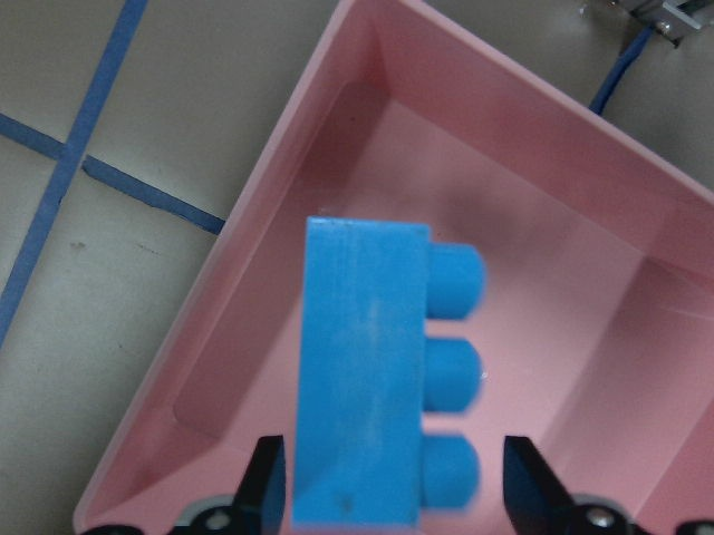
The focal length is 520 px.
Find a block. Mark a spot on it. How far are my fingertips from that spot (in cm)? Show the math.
Where the fingertips would meet: at (400, 455), depth ≈ 16.0 cm
Block: at (368, 467), depth ≈ 19.3 cm
Ahead = object depth - fingertip depth = 19.3 - 16.0 = 3.3 cm
Right of the fingertips ≈ -0.9 cm
Down from the fingertips ≈ 1.6 cm
Total distance = √(ahead² + right² + down²) = √(3.3² + (-0.9)² + 1.6²) = 3.8 cm
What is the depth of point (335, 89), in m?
0.268
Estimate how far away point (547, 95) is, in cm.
19.3
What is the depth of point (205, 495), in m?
0.258
